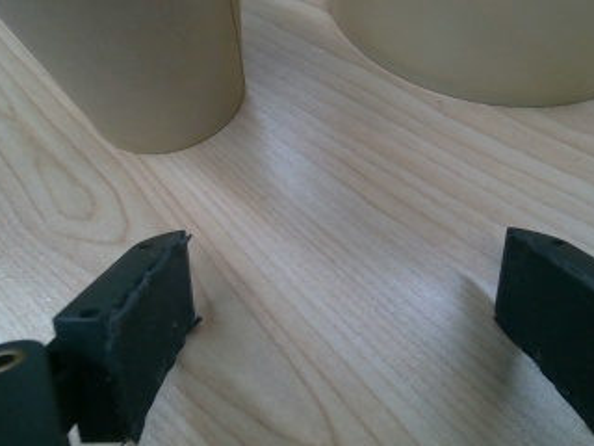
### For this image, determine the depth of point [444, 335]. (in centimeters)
Around 9.7 centimeters.

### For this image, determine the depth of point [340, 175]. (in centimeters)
Around 12.1 centimeters.

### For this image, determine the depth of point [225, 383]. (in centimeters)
Around 9.3 centimeters.

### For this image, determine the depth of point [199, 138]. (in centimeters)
Around 12.6 centimeters.

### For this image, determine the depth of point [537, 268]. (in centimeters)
Around 7.5 centimeters.

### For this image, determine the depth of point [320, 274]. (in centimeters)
Around 10.6 centimeters.

